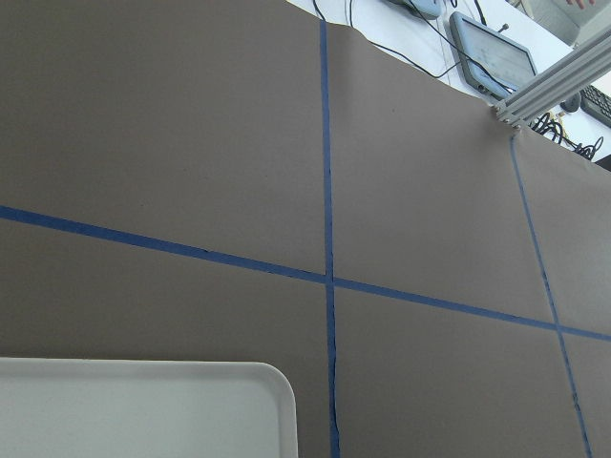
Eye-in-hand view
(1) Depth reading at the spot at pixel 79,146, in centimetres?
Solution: 38.1 centimeters
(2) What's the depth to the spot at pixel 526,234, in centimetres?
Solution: 70.3 centimeters
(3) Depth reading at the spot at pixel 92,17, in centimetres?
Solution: 43.7 centimeters
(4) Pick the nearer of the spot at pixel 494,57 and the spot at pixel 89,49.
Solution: The spot at pixel 89,49
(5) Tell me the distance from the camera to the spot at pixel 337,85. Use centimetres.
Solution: 59.7 centimeters
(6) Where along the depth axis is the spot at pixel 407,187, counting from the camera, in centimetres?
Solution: 59.2 centimeters
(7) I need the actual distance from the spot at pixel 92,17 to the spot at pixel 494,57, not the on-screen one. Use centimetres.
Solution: 96.2 centimeters
